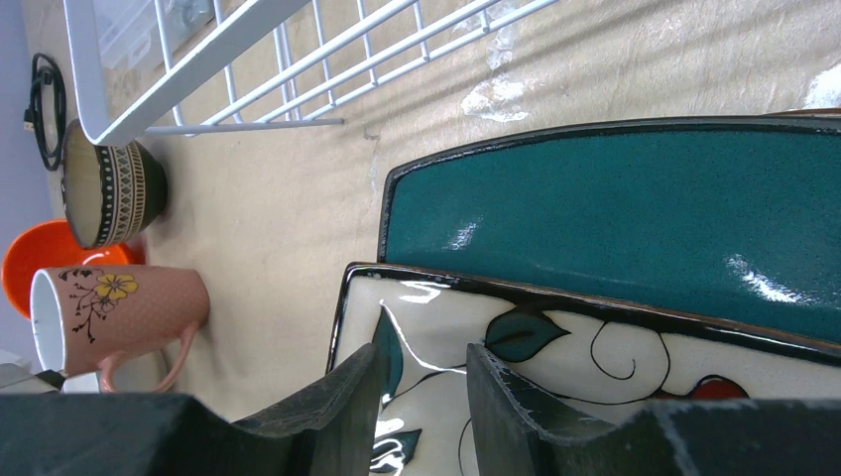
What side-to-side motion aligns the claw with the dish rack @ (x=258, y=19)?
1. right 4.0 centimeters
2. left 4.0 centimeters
2
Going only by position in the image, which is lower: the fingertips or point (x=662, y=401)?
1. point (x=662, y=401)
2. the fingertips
1
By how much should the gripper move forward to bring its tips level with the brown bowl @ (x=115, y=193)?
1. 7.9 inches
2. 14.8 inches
1
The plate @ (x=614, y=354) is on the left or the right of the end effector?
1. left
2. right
2
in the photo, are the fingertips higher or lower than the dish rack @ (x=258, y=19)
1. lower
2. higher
1
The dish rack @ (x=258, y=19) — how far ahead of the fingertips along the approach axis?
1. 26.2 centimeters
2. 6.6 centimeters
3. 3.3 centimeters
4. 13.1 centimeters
3
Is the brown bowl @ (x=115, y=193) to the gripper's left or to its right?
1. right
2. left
2
